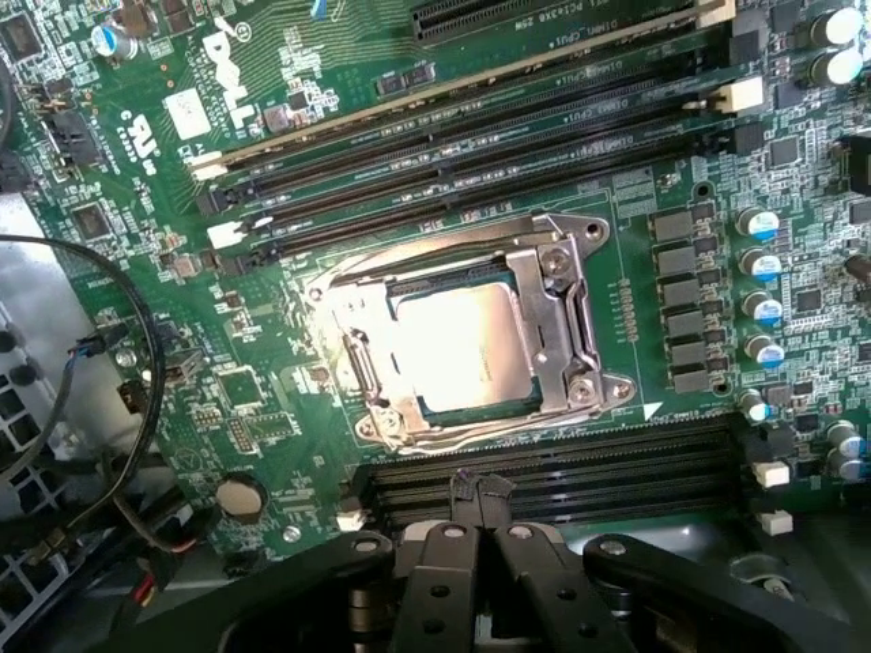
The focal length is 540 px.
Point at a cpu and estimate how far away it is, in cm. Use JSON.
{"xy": [463, 348], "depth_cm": 17.7}
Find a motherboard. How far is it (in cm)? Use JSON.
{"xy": [272, 395], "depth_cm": 20.7}
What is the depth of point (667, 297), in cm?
16.1
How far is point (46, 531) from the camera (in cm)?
22.2
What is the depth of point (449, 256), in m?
0.170
